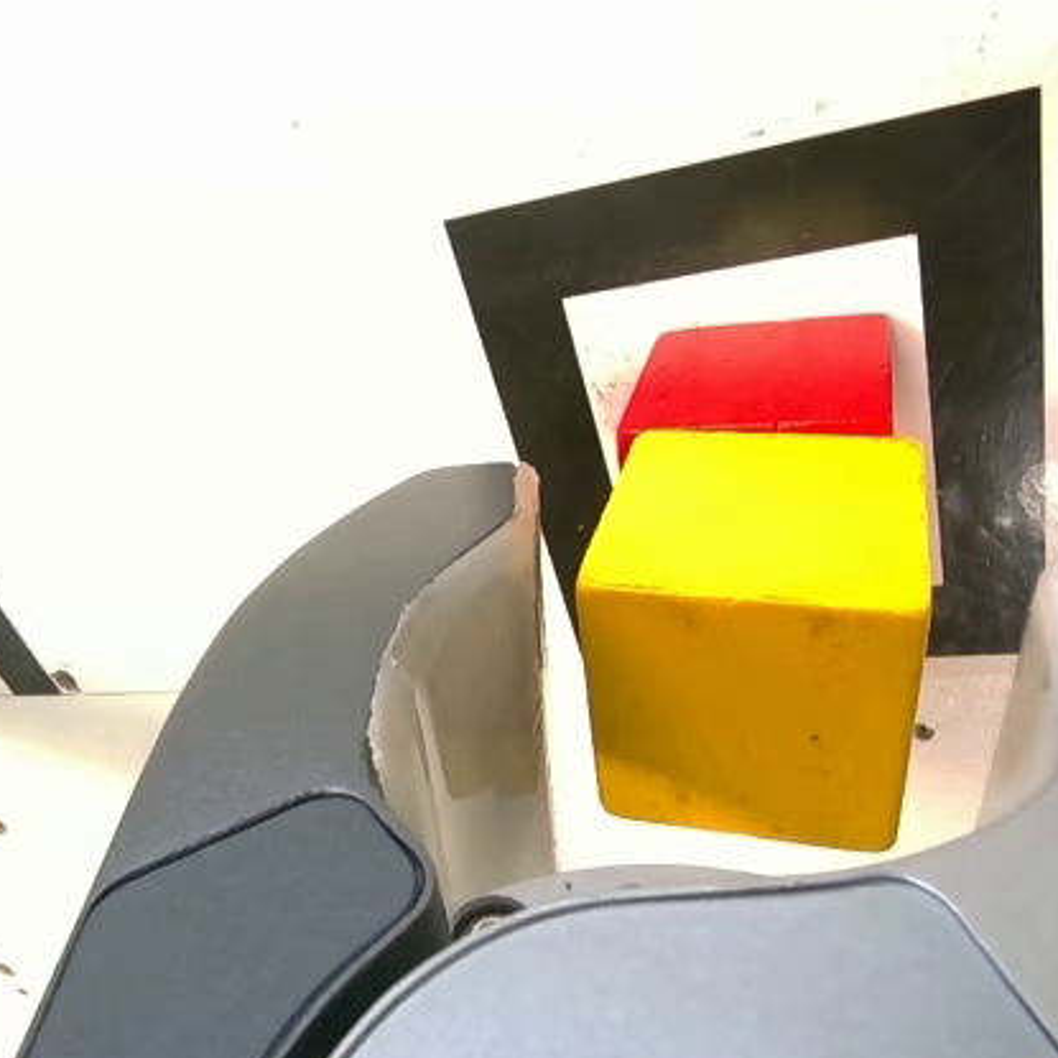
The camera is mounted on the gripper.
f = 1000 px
- For the shortest reach from an image edge to the red cube at (796, 376), should the arm enter from the right or left edge?
- right
- Which way should I slide the picture under the crop box to centre the red cube at (796, 376), right or left?
- left
- If this image loads line by line from the top down, which of the red cube at (796, 376) or the yellow cube at (755, 564) appears on screen first?
- the red cube
